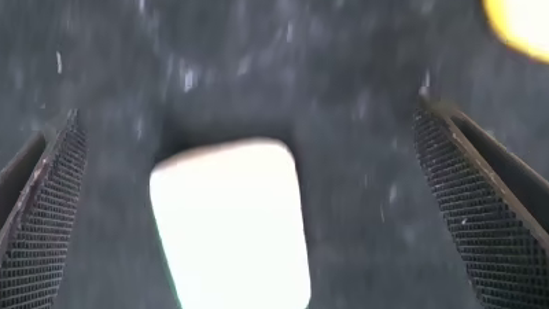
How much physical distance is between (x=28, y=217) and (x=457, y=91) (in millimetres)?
182

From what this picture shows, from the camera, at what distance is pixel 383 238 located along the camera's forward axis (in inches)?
9.11

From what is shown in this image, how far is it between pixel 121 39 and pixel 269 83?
2.42 inches

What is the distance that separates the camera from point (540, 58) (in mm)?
208

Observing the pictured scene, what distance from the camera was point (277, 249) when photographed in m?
0.205

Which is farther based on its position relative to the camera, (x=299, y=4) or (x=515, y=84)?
(x=515, y=84)

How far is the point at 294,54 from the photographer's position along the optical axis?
0.179 meters

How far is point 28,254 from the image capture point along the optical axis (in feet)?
0.266

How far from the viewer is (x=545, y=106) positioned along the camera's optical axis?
21.9cm

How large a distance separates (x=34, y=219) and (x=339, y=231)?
0.530 feet

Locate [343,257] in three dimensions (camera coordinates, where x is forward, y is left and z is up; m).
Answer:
(0.231, -0.034, -0.051)

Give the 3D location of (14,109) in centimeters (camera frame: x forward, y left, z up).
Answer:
(16.1, 10.2, 1.8)

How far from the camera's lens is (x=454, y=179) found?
0.347 feet

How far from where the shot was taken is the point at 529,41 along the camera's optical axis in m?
0.178

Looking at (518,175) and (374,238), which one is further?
(374,238)

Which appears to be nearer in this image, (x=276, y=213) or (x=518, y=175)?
(x=518, y=175)
